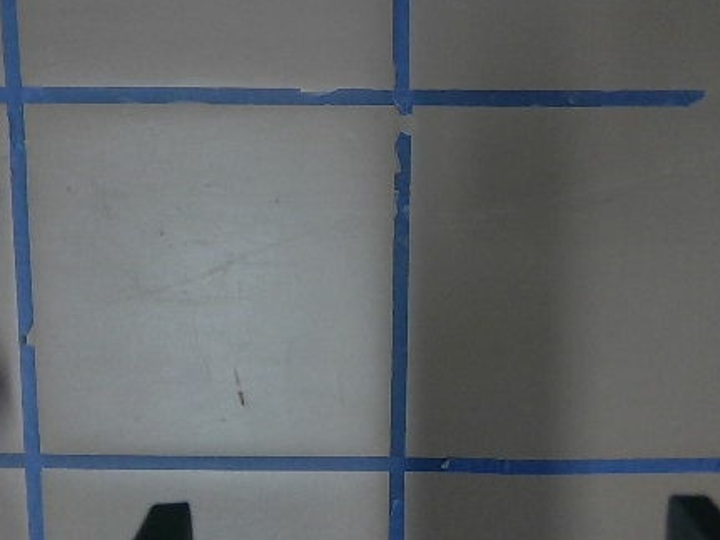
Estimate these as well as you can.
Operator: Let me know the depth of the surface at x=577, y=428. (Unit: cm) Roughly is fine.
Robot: 51 centimeters
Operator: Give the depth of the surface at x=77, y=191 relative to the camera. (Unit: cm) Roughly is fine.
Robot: 49 centimeters
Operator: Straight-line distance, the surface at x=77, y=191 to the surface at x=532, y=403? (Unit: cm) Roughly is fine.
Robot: 32 centimeters
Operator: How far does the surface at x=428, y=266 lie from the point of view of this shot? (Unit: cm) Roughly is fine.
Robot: 49 centimeters
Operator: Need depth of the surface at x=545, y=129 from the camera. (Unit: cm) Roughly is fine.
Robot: 48 centimeters
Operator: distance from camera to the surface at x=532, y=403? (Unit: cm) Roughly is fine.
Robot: 51 centimeters
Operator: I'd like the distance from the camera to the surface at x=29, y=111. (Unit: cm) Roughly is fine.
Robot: 48 centimeters
